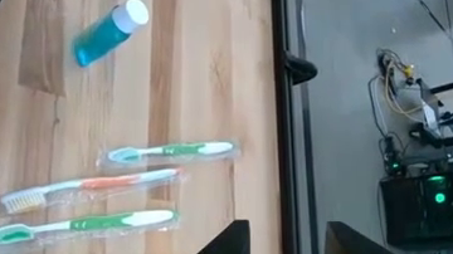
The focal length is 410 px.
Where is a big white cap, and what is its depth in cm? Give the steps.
Position in the image: (130, 14)
Endpoints: (116, 25), (145, 6)
Size in the image = √((145 − 116)² + (25 − 6)²) = 35 px
Physical size ≈ 2.9 cm
Depth = focal length × physical size / size in the image = 410 × 2.9 / 35 = 34.0 cm
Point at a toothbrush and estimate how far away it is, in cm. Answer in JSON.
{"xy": [10, 234], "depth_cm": 31.0}
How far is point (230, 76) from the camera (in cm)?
55.0
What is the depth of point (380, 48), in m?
3.412
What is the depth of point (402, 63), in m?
3.686
